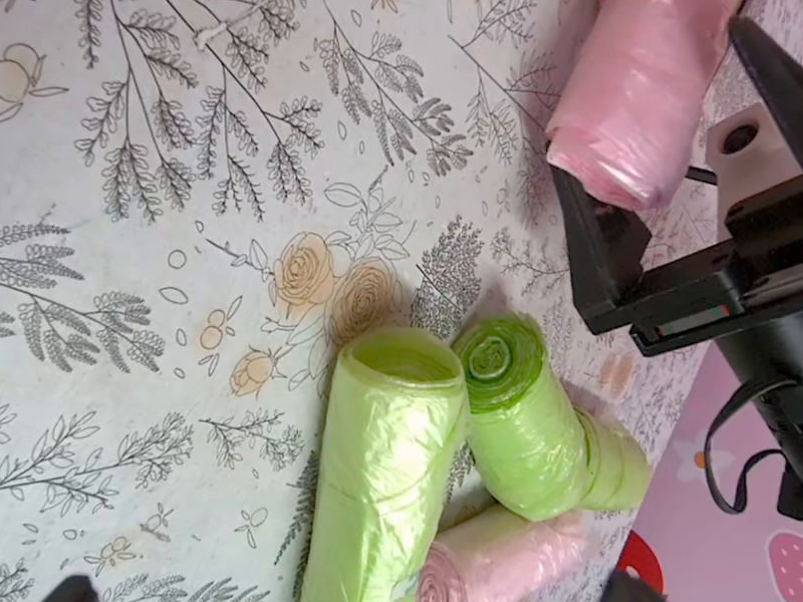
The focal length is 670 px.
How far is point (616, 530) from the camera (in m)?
0.645
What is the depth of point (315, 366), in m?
0.264
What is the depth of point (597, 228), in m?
0.303
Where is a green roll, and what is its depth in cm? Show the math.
Pixel: (397, 404)
Endpoints: (316, 503), (437, 524)
Size in the image = sqrt((437 - 316)^2 + (524 - 503)^2) = 123 px
Real size ≈ 4.9 cm
Distance from the camera = focal length * real size / size in the image = 670 * 4.9 / 123 = 26.7 cm
